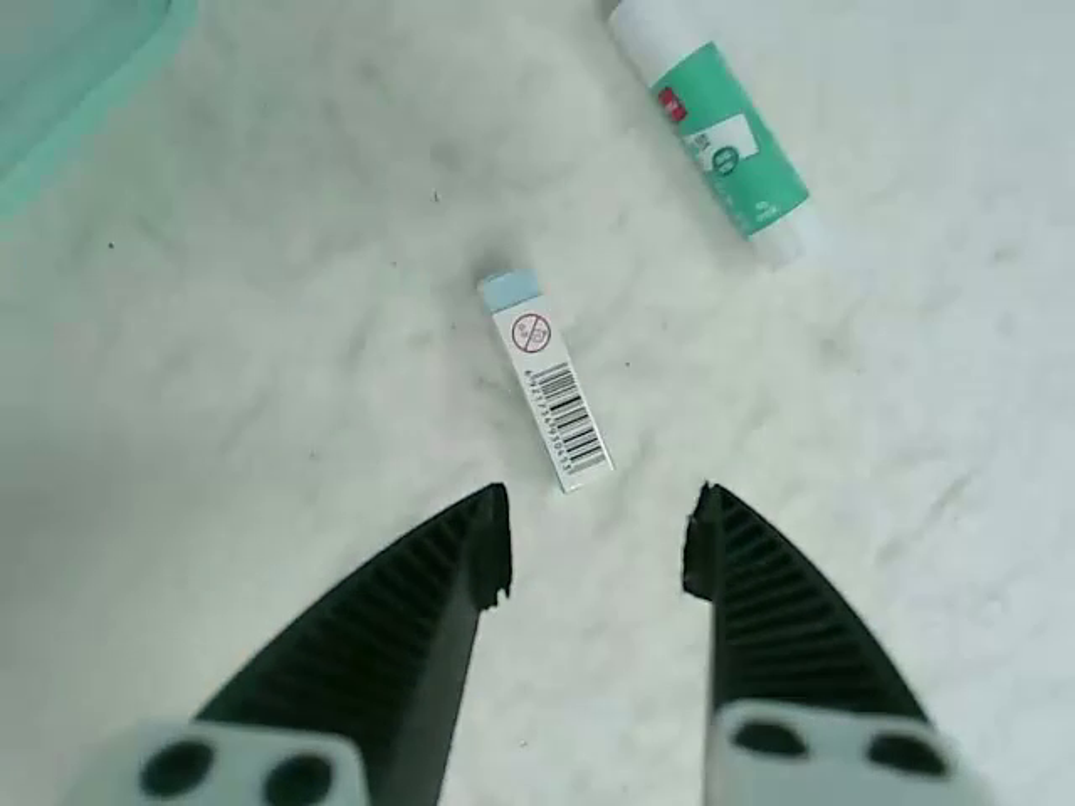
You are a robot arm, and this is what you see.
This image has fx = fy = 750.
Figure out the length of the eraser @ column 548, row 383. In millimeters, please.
59 millimeters.
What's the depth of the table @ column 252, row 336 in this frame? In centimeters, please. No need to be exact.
20 centimeters.
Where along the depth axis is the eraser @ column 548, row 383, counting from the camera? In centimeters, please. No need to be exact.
20 centimeters.
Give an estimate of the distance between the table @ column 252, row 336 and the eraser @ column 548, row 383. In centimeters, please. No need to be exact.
8 centimeters.
